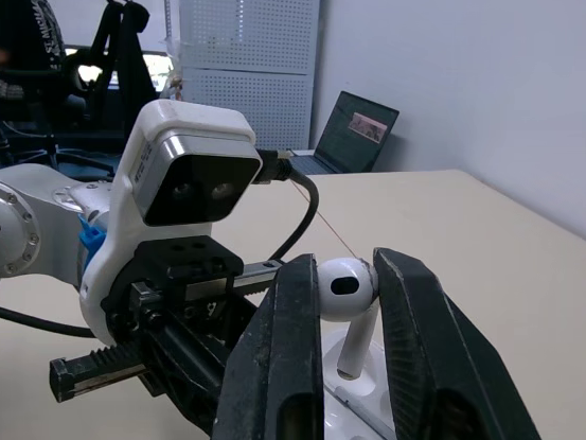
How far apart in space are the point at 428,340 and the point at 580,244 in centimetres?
70.4

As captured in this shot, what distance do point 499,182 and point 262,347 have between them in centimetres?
86.7

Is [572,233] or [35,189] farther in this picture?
[572,233]

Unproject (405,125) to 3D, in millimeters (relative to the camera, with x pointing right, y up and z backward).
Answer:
(301, 252, -1098)

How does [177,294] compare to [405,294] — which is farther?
[177,294]

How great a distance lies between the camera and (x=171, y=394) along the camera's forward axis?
146 mm

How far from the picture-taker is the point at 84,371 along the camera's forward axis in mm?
150

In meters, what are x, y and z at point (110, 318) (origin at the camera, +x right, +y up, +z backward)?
(-0.076, -0.041, -0.175)

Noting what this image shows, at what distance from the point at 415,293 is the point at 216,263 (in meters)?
0.116

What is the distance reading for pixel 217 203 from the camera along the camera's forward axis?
6.99 inches

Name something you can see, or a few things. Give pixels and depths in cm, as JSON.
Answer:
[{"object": "earbud", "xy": [345, 287], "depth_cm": 9.4}]

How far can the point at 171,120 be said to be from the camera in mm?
150

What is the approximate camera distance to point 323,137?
1387 millimetres

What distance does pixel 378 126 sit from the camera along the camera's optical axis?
114.3cm

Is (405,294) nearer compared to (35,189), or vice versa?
(405,294)

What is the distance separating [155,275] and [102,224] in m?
0.065

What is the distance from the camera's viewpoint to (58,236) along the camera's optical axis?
0.738 ft

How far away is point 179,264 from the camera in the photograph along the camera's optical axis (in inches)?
6.45
